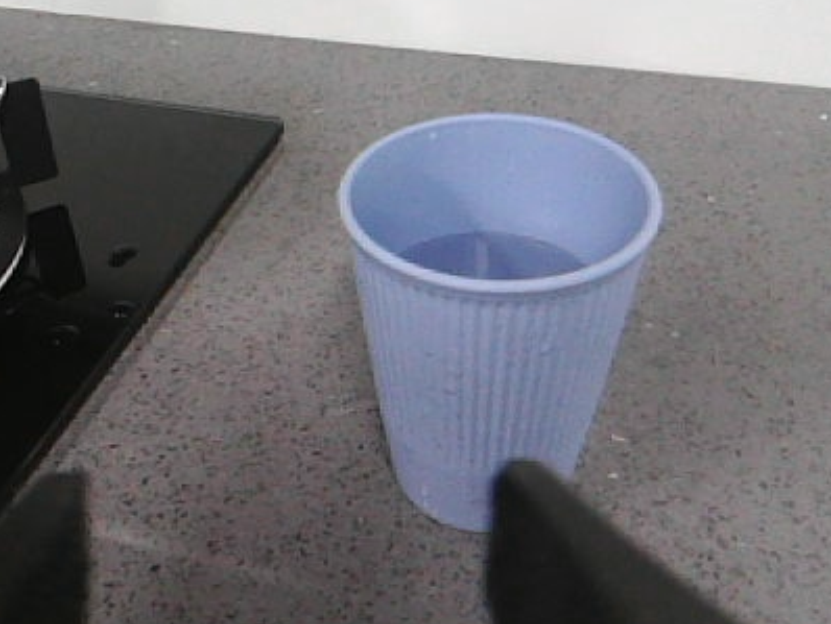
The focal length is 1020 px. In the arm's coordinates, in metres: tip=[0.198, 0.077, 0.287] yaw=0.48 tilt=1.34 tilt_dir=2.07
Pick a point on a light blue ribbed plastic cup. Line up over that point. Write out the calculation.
Light blue ribbed plastic cup: at (502, 230)
Spot straight below the gripper: below the image
Offset right in the image ≈ 0.057 m
Offset up in the image ≈ 0.185 m
Image right, in the arm's axes = (cos(yaw), sin(yaw)) = (cos(0.48), sin(0.48)) = (0.887, 0.462)
Image up, in the arm's axes = (-sin(yaw), cos(yaw)) = (-0.462, 0.887)
Move = offset right × image right + offset up × image up = 0.057 × (0.887, 0.462) + 0.185 × (-0.462, 0.887) = (-0.035, 0.190) m
New position = tip + move = (0.198, 0.077) + (-0.035, 0.190) = (0.163, 0.267) m
Distance to move = √((-0.035)² + 0.190²) = 0.193 m
Lined up before the move (within 0.02 m)? 0.193 ≥ 0.02, so no
